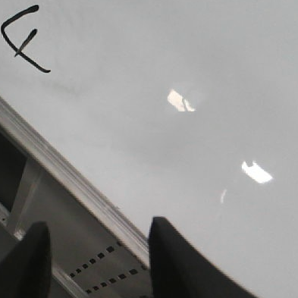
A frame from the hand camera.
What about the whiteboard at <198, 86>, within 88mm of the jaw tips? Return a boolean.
false
